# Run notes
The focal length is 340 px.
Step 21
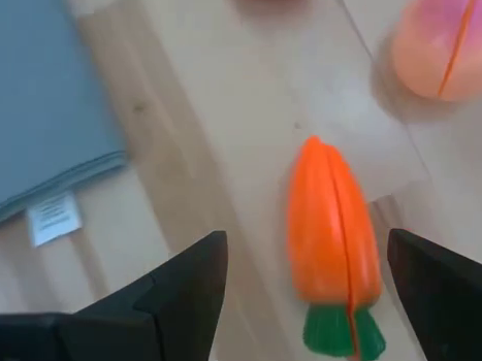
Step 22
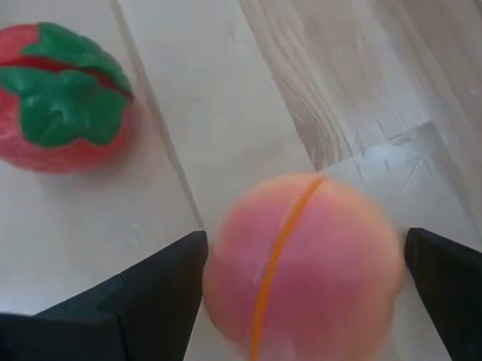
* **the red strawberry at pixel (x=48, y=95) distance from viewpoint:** 9.6 centimetres
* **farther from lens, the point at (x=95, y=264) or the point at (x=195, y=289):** the point at (x=95, y=264)
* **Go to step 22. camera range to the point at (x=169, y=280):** 7.8 centimetres
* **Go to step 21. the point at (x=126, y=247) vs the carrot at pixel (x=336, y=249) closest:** the carrot at pixel (x=336, y=249)
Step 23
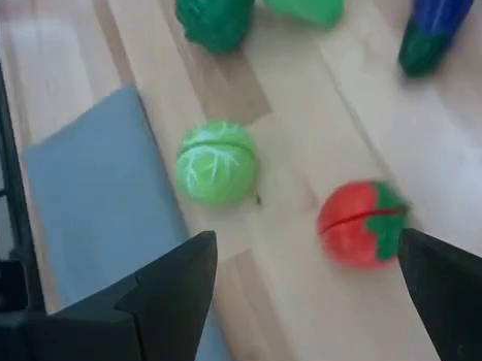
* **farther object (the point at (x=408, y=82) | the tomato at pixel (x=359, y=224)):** the point at (x=408, y=82)
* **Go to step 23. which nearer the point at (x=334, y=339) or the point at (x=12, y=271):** the point at (x=334, y=339)
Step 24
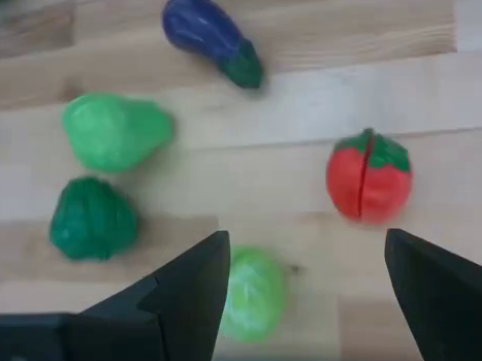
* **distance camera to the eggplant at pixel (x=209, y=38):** 19.6 centimetres
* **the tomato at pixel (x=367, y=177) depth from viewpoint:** 14.8 centimetres
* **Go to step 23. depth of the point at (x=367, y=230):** 14.3 centimetres
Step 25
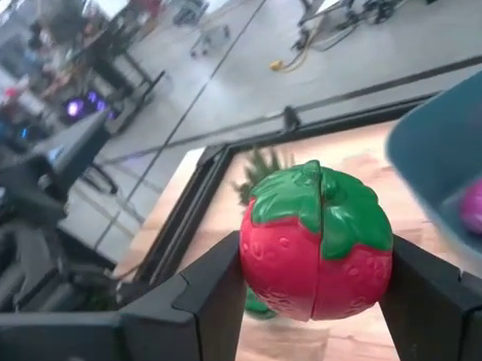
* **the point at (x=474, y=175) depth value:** 33.8 centimetres
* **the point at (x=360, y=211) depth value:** 8.0 centimetres
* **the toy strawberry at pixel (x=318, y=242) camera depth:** 7.6 centimetres
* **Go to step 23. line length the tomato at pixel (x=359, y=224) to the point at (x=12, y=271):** 26.4 centimetres
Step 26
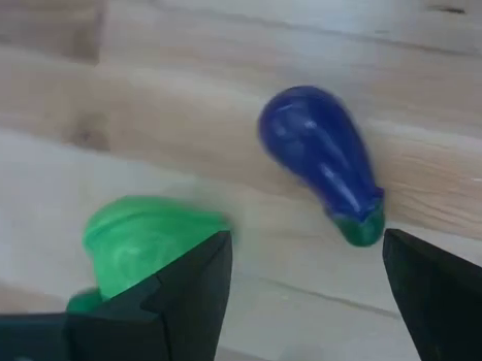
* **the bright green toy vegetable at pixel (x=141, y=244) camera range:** 13.4 centimetres
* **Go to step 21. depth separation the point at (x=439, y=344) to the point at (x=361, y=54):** 9.3 centimetres
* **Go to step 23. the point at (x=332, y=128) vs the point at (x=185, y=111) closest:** the point at (x=332, y=128)
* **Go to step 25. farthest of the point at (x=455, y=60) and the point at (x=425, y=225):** the point at (x=455, y=60)
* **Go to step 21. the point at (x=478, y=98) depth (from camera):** 15.8 centimetres
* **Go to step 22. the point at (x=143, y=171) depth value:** 12.9 centimetres
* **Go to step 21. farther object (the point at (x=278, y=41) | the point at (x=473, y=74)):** the point at (x=278, y=41)
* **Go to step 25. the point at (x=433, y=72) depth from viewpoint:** 186.5 centimetres
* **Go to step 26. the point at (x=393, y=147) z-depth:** 14.5 centimetres
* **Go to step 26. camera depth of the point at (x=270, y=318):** 17.0 centimetres
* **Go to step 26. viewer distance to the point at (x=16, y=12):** 18.4 centimetres
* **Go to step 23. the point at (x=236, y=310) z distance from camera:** 20.7 centimetres
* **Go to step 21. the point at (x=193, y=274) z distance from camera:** 7.6 centimetres
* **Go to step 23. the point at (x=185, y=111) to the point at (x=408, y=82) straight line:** 15.5 centimetres
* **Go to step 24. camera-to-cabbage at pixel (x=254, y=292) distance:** 16.6 centimetres
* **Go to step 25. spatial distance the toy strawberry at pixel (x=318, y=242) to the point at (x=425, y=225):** 33.4 centimetres
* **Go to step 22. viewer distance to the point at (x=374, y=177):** 11.1 centimetres
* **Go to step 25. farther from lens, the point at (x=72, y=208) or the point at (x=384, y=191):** the point at (x=72, y=208)
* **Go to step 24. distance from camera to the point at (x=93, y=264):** 24.9 centimetres
